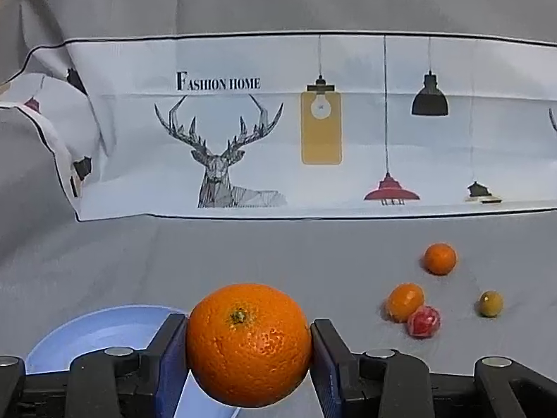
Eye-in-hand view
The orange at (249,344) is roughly 3.0 cm across.
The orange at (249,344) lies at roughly 11.8 cm from the camera.
